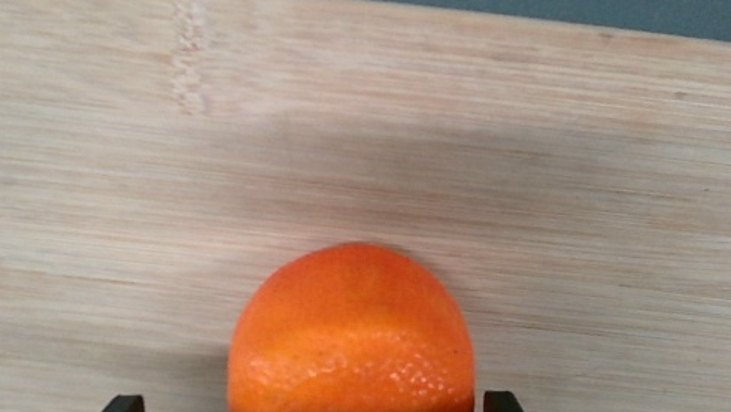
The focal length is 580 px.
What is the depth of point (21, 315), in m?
0.191
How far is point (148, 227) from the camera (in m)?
0.177
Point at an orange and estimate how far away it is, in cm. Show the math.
Position in the image: (352, 370)
Endpoints: (227, 379), (475, 379)
Size in the image = 475 - 227 = 248 px
Real size ~ 6.2 cm
Depth = focal length * real size / size in the image = 580 * 6.2 / 248 = 14.5 cm
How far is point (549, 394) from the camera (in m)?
0.192
